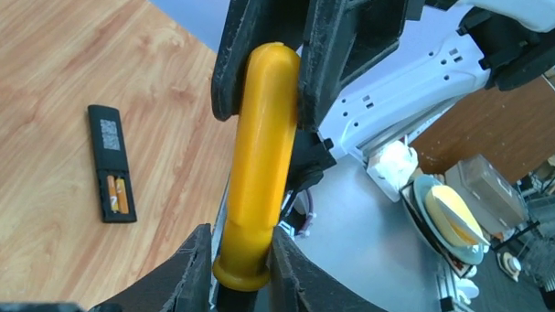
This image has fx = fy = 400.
What is the depth value of the screwdriver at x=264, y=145?
[A] 115 mm [B] 226 mm [C] 445 mm [D] 59 mm
[A] 115 mm
How far should the hand move laterally to line up with the screwdriver?
8 mm to the right
